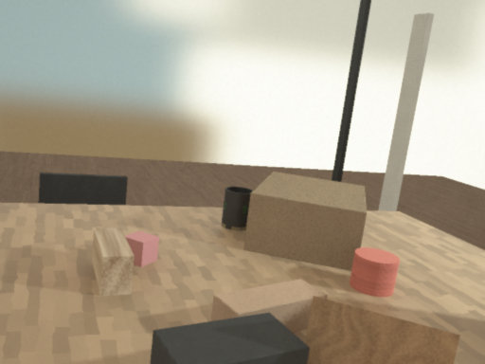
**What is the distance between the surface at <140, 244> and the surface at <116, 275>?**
3.0 in

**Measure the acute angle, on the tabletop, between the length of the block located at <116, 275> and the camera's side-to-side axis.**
68°

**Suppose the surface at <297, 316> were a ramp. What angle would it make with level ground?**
90°

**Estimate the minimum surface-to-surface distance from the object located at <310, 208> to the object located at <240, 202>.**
0.5 in

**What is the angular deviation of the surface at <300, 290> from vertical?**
90°

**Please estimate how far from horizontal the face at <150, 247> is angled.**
90°

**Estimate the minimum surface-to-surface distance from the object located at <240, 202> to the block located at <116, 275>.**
7.9 in

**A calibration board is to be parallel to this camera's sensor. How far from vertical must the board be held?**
12°

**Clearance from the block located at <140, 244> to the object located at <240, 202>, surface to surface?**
6.6 in

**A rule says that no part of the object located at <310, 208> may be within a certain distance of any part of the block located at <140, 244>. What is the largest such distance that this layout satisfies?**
4.7 in

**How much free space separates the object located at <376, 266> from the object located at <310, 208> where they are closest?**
0.8 in

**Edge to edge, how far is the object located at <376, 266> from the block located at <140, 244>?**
8.7 in

